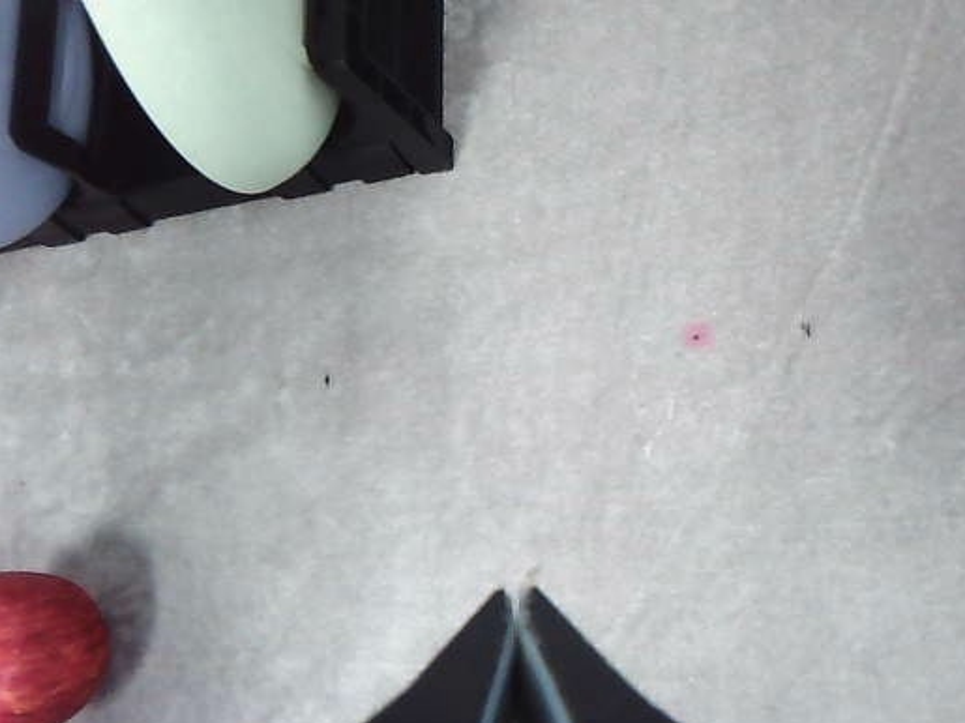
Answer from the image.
The apple at 12,645 - up or down from the gripper's centerline in the wrist image?
Answer:
Down.
What's the depth to the apple at 12,645? Round it.
Answer:
34 cm.
Is the apple at 12,645 to your left, gripper-wise?
Answer:
Yes.
